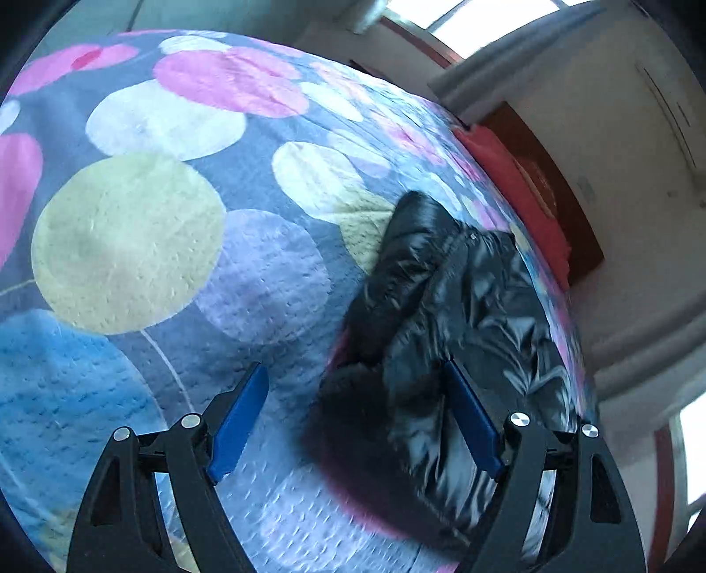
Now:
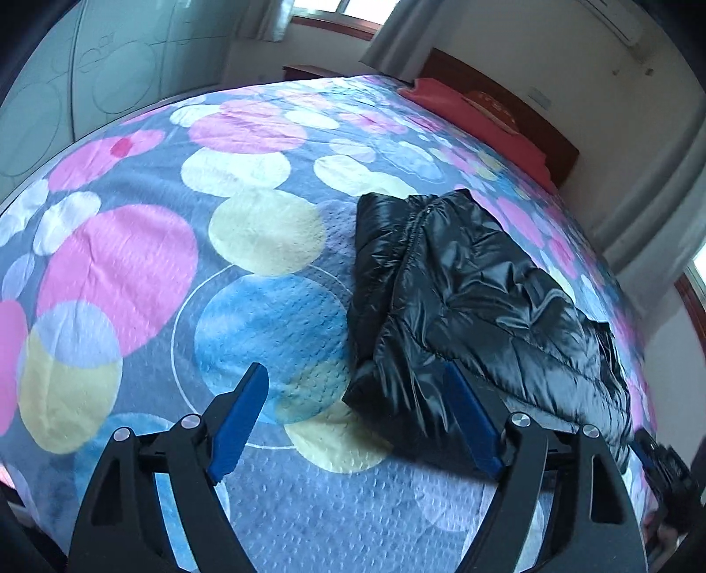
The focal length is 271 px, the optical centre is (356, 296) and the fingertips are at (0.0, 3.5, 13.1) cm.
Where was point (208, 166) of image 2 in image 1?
[131, 104]
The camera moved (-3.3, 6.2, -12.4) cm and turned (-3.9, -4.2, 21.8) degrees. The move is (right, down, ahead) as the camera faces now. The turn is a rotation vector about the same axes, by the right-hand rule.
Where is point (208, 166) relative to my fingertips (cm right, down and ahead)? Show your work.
In image 1: (131, 104)
Lens distortion: too large to triangulate
Depth by eye ≈ 23.0 cm
Right of the camera ≈ -15.6 cm
Down from the camera ≈ -13.6 cm
Offset = (right, down, depth) − fingertips = (-15.6, -13.6, 23.0) − (0.0, 3.5, 13.1) = (-15.6, -17.1, 9.9) cm
Between the fingers? no
